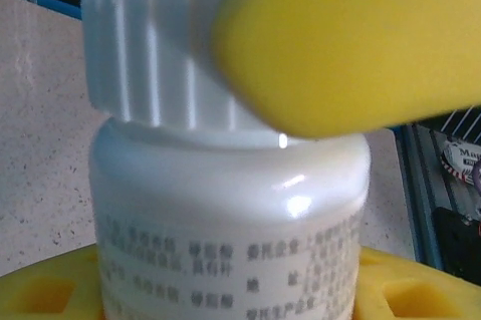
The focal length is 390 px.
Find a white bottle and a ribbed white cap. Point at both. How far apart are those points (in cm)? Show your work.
White bottle: pixel (228, 217), depth: about 4.4 cm
Ribbed white cap: pixel (155, 77), depth: about 4.2 cm
Difference across the image: about 1.7 cm
Depth difference = 4.4 - 4.2 = 0.2 cm
Distance = sqrt(difference across the image^2 + depth difference^2) = sqrt(1.7^2 + 0.2^2) = 1.7 cm
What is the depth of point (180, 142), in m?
0.045
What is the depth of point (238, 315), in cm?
4.6
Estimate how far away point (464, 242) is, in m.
0.425
